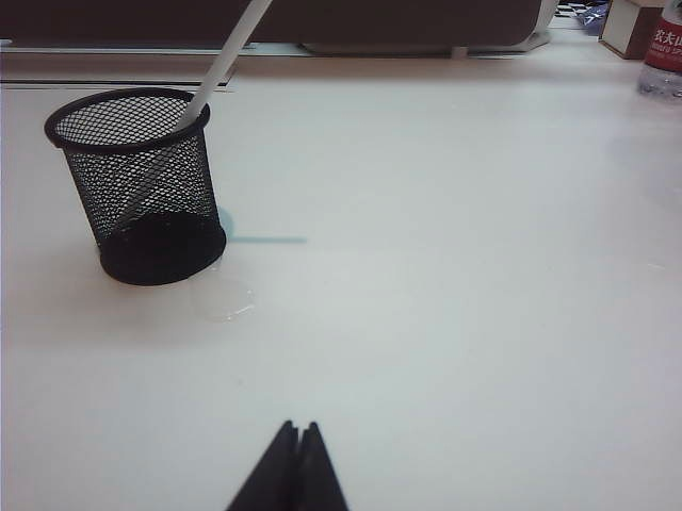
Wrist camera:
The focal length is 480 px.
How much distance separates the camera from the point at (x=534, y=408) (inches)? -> 9.6
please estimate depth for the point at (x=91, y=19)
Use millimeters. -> 695
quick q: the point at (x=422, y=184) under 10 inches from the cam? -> no
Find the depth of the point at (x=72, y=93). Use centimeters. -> 58.4
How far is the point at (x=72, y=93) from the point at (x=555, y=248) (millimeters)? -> 566
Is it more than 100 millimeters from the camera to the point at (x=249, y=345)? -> yes
